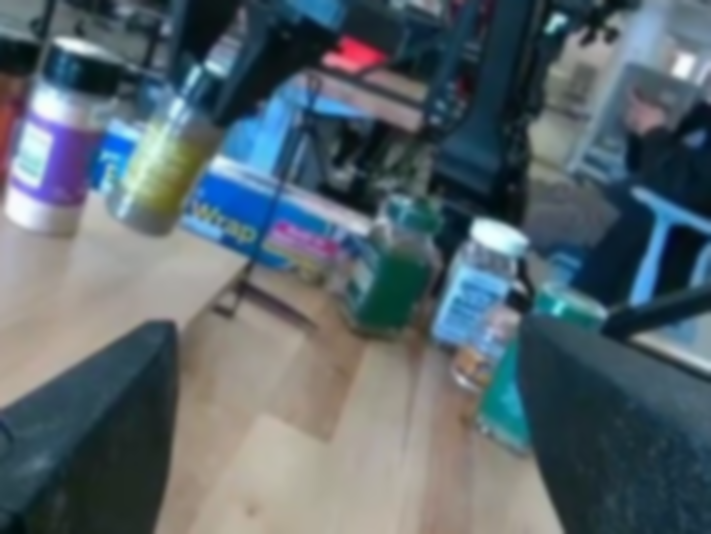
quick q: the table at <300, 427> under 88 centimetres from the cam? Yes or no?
Yes

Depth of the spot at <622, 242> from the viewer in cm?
232.5

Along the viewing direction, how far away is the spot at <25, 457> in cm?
6.4

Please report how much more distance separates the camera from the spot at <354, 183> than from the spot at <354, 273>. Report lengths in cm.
237.7

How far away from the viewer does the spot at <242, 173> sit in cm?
68.7

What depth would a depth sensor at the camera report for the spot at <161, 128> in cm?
44.3

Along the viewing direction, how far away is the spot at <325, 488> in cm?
42.5

